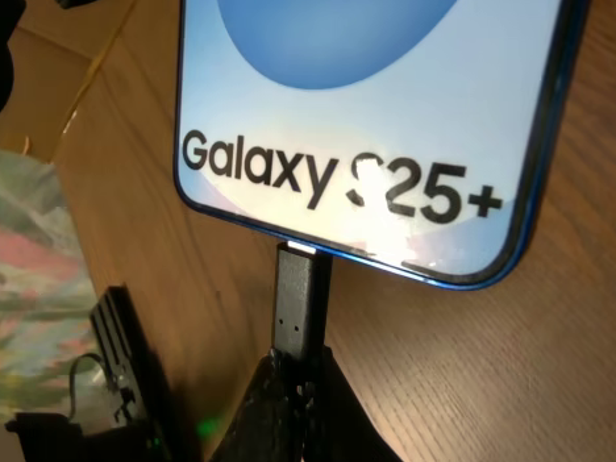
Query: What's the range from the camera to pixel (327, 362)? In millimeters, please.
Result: 84
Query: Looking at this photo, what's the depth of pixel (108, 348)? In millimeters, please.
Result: 501
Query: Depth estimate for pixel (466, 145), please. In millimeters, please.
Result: 62
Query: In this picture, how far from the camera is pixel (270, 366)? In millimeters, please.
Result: 84
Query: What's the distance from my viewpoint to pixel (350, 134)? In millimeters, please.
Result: 70
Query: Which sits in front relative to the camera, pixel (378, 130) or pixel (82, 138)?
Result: pixel (378, 130)
